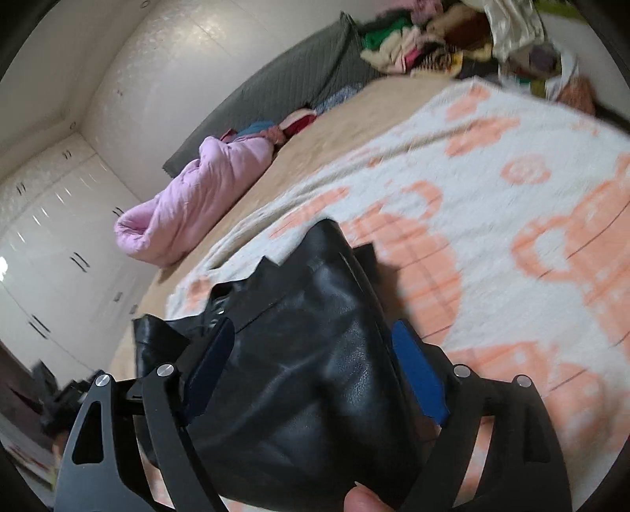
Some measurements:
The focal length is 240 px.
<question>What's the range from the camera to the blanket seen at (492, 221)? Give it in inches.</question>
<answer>7.1 in.</answer>
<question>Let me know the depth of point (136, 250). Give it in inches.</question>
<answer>35.5 in.</answer>
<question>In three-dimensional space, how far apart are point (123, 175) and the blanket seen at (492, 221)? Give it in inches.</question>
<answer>129.2 in.</answer>
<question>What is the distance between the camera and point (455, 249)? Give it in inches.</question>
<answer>7.7 in.</answer>
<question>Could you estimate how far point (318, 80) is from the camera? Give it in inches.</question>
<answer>56.6 in.</answer>
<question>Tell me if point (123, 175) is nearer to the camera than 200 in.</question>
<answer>Yes.</answer>
